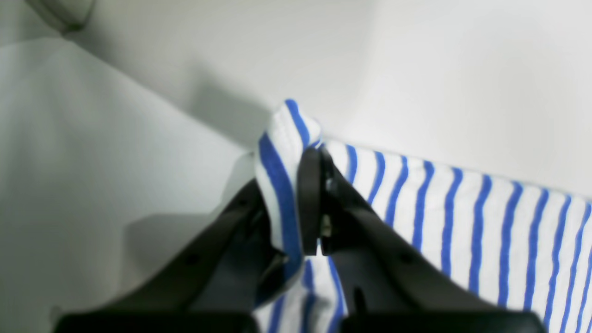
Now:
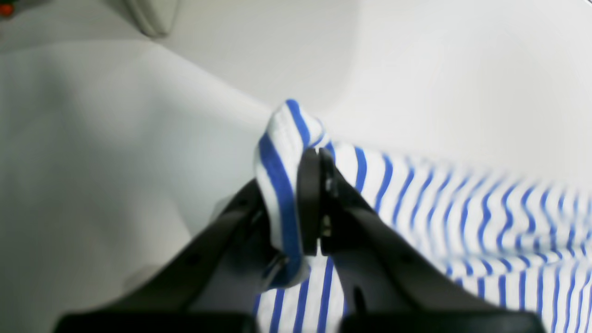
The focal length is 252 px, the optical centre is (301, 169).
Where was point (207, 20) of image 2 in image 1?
[134, 22]
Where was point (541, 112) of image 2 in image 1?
out of view
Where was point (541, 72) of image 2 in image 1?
out of view
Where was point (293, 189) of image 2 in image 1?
moved
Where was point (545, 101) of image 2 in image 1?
out of view
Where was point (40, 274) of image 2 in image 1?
out of view
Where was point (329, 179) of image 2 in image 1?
on the gripper
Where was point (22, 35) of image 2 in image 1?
out of view
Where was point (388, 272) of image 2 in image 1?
on the gripper
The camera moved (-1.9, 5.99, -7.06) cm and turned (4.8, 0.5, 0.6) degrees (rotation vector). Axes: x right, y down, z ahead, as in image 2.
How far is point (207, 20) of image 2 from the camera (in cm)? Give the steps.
Match in image 1: (134, 22)
Lens distortion: small
With the camera's turn undone = (134, 22) rotated by (-4.8, -0.5, -0.6) degrees = (137, 50)
Parallax in x = 137 - 207 = -70 px
Pixels from centre = 137 - 301 = -164 px
Depth = (focal length * move right - pixels from centre * move ahead) / parallax = (252 * (-1.9) - (-164) * (-7.06)) / (-70) = (-478.8 - 1157.84) / (-70) = -1636.64 / (-70) = 23.4 cm
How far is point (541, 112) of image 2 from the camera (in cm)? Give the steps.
Match in image 1: out of view, so can't triangulate
Depth by eye ~ 20.3 cm
